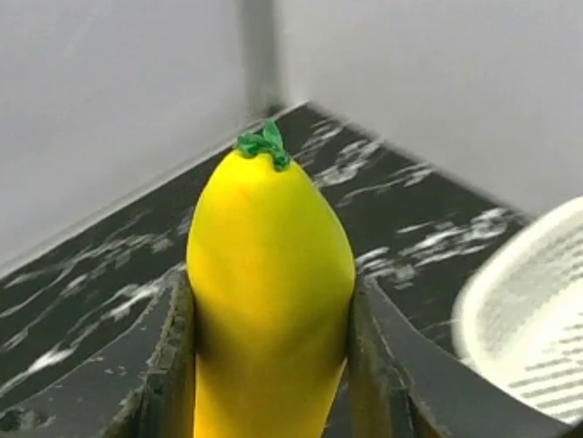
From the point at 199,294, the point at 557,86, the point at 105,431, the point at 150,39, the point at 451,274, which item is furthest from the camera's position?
the point at 150,39

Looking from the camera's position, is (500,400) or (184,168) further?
(184,168)

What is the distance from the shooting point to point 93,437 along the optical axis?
0.216 ft

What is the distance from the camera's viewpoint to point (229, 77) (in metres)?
0.78

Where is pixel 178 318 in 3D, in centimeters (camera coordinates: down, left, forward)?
(1.7, 1.9, 11.8)

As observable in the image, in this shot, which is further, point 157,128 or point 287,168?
point 157,128

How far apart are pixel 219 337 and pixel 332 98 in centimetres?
65.6

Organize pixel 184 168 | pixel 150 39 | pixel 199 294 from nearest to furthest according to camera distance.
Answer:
pixel 199 294 → pixel 150 39 → pixel 184 168

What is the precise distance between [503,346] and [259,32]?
1.437 feet

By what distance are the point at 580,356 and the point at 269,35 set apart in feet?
1.52

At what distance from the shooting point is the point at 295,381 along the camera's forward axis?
13.6 centimetres

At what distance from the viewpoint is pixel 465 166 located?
0.67 meters

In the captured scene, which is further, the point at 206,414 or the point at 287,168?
the point at 206,414

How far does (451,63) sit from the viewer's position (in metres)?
0.61

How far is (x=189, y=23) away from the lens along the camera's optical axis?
699mm

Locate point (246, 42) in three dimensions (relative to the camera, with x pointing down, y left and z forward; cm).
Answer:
(-19.8, 5.0, 76.4)

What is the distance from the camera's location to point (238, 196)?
4.51 inches

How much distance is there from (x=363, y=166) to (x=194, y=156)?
184 millimetres

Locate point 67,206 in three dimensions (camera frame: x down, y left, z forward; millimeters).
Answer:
(-13, 229, 696)

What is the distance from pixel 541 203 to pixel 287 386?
54.1cm

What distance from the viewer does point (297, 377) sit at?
0.14 m

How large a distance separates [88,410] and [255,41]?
722 millimetres

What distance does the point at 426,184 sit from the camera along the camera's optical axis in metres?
0.68
